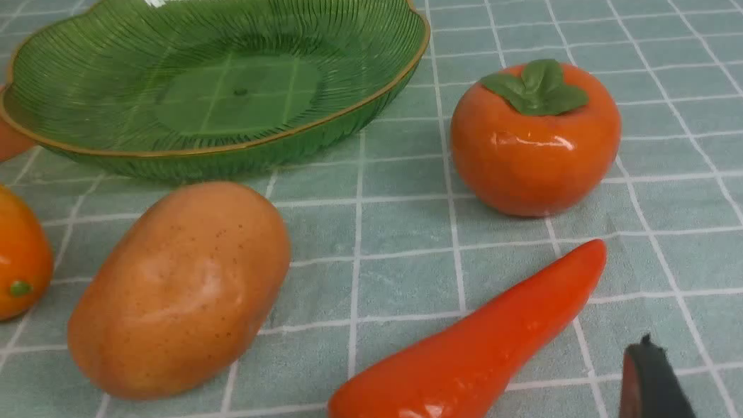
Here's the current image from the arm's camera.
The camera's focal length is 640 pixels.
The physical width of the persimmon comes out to 8 centimetres.
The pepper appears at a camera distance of 23 centimetres.
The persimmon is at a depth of 29 centimetres.
